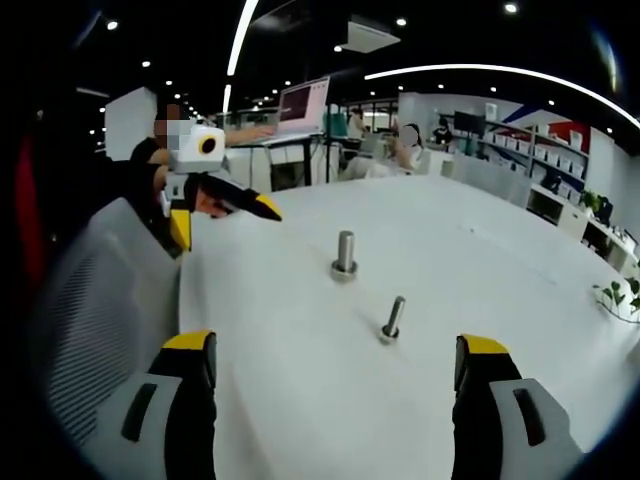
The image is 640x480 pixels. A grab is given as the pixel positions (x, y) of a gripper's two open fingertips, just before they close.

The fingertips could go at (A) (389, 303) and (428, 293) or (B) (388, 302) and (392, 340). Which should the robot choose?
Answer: B

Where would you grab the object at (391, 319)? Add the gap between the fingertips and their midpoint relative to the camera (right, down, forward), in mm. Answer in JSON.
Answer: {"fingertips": [[379, 319], [406, 322]], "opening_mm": 27, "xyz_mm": [63, 73, 186]}

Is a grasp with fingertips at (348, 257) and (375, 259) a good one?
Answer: No

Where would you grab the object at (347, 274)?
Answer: [[322, 252], [369, 258]]

